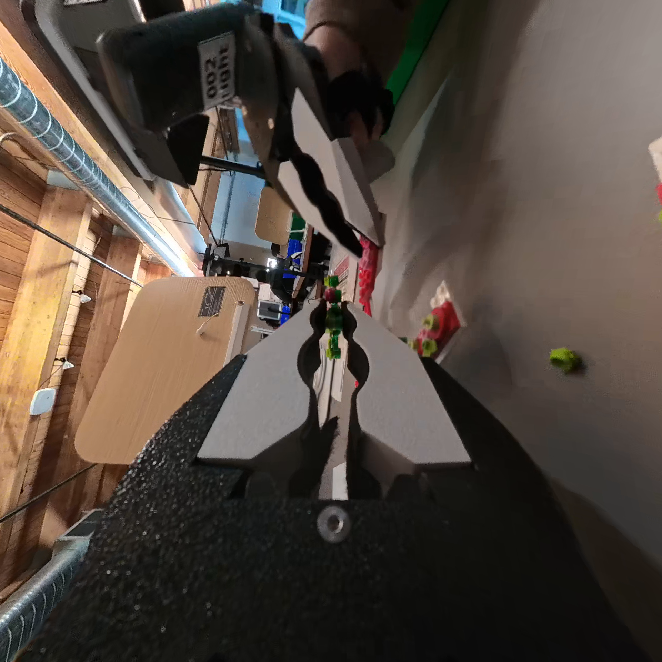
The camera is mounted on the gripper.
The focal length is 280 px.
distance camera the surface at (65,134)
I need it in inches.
About 82.6 inches.
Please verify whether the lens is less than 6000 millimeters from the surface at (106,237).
Yes.
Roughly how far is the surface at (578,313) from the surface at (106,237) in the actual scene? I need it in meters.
About 5.285 meters.
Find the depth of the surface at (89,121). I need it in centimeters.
About 250.9 centimeters.
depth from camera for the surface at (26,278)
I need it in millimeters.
About 2793 millimeters.
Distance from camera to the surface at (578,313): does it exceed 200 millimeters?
No.
